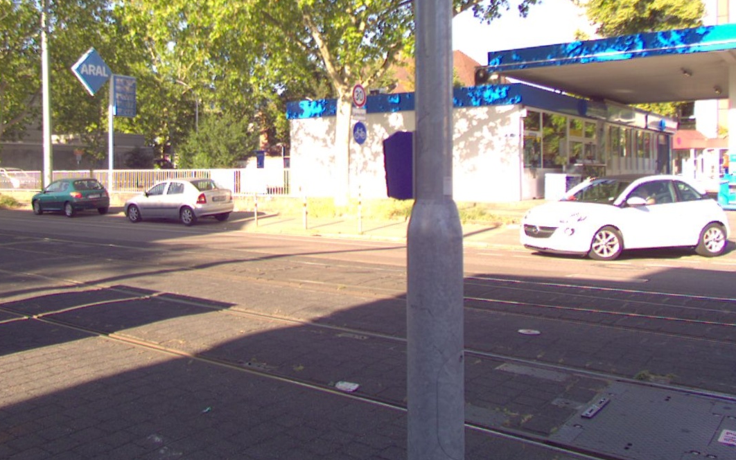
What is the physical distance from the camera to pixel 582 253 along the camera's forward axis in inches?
505

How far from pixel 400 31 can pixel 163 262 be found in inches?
603

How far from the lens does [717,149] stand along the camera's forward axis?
168 feet

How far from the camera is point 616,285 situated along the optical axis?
8.86 metres

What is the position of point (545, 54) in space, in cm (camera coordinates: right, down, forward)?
(556, -546, 2286)

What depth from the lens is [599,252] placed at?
1268cm

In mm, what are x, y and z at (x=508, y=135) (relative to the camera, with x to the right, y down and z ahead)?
(4554, -3088, 23911)

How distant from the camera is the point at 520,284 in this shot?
8811 millimetres

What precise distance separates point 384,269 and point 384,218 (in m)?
10.1

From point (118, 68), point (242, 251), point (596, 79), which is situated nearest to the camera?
point (242, 251)

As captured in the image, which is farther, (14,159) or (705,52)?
(14,159)

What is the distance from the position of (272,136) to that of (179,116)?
12749 millimetres

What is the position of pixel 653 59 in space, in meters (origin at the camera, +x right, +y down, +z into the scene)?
(8.58, -5.12, 22.53)

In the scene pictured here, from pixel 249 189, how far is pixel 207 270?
51.1 feet

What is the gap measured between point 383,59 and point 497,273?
12.0 meters

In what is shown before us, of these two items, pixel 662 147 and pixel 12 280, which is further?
pixel 662 147

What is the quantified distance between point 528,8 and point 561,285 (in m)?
14.4

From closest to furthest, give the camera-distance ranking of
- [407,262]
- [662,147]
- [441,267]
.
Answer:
[441,267]
[407,262]
[662,147]

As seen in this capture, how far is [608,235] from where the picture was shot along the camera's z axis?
1263 centimetres

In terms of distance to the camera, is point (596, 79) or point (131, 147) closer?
point (596, 79)

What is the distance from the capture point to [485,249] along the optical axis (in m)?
15.4

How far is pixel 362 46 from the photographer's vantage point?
65.7 feet

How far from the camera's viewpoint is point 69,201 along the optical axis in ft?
79.0
